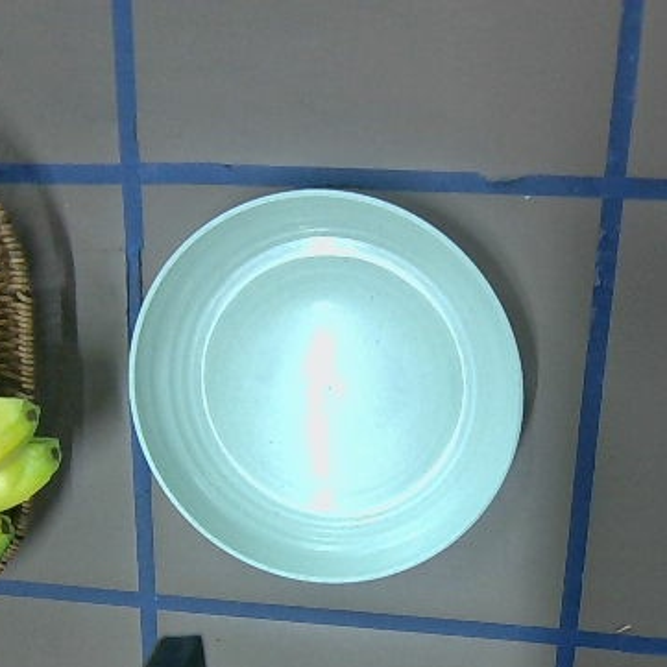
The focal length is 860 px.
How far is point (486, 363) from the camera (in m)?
0.422
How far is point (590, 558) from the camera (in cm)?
45.8
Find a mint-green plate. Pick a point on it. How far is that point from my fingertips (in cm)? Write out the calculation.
Where the fingertips would meet: pixel (464, 651), depth: about 15.9 cm
Mint-green plate: pixel (327, 377), depth: about 44.2 cm
Forward = object depth - fingertip depth = 44.2 - 15.9 = 28.3 cm
Right of the fingertips: about -5.0 cm
Down from the fingertips: about -7.1 cm
Distance = sqrt(forward^2 + right^2 + down^2) = sqrt(28.3^2 + (-5.0)^2 + (-7.1)^2) = 29.6 cm
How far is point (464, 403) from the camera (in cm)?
43.3
